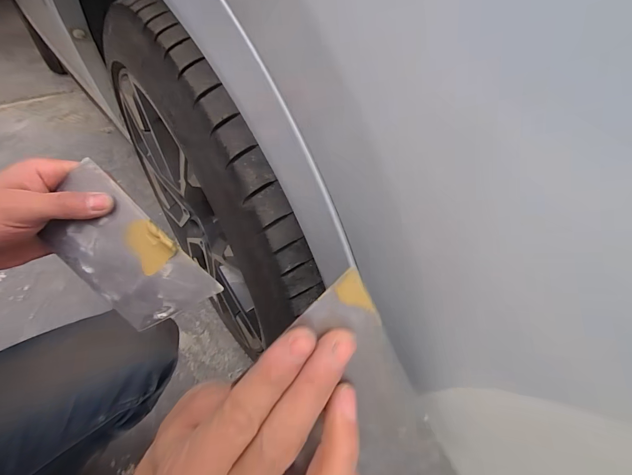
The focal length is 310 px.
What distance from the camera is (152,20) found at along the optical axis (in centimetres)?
30.3

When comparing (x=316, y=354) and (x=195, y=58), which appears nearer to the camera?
(x=316, y=354)

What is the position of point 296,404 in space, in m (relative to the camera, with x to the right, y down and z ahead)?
(-0.008, 0.067, 0.125)

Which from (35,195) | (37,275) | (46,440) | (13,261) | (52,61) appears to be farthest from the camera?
(52,61)

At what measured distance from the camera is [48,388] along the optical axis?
1.163 ft

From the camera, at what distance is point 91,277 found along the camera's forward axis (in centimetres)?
24.5

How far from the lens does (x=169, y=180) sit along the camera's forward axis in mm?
559

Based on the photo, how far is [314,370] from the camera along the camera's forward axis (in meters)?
0.125

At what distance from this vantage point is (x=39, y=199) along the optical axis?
0.218 meters

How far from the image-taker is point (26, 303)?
84.1cm

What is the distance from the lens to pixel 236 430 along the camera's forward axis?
0.409 feet

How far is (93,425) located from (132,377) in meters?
0.060

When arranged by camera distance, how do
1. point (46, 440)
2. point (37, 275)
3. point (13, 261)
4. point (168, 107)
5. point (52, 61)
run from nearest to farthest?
1. point (13, 261)
2. point (168, 107)
3. point (46, 440)
4. point (37, 275)
5. point (52, 61)

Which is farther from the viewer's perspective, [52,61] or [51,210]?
[52,61]

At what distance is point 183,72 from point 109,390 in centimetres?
36.9

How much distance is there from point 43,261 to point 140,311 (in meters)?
0.925

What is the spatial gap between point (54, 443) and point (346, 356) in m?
0.419

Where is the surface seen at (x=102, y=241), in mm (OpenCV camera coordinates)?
(-167, 3, 242)

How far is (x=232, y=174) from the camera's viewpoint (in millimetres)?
282

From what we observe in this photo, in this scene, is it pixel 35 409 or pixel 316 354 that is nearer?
pixel 316 354

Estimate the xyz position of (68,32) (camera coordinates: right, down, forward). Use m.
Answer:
(-0.452, -0.375, 0.568)

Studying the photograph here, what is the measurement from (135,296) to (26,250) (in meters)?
0.094

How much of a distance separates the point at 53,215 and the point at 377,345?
240 mm
